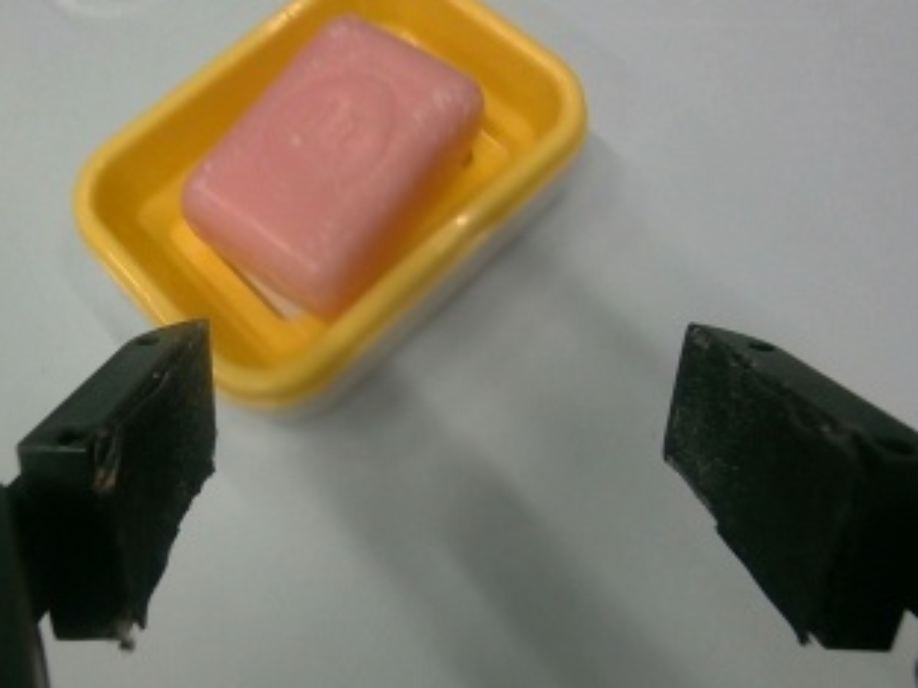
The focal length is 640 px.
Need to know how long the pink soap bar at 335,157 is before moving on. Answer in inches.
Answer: 3.1 inches.
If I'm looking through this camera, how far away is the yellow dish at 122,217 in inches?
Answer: 7.3 inches.
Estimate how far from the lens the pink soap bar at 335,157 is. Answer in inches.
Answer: 6.5 inches.
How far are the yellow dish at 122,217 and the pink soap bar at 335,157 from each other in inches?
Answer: 2.7 inches.
